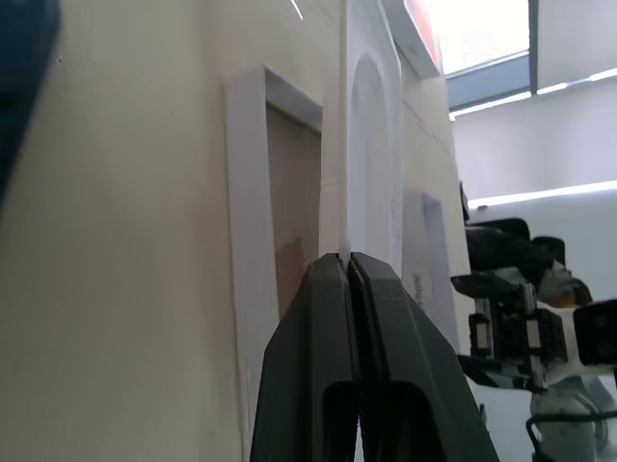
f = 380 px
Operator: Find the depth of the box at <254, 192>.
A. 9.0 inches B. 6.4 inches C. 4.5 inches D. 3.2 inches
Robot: B
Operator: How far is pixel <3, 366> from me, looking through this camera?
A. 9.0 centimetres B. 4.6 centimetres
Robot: A
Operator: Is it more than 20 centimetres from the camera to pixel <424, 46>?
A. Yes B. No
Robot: A
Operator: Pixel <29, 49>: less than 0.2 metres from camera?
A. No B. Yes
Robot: B
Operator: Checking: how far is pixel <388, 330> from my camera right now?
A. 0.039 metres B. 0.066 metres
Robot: B
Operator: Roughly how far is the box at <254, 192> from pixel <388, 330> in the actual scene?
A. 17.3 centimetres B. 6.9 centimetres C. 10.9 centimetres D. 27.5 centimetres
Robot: C
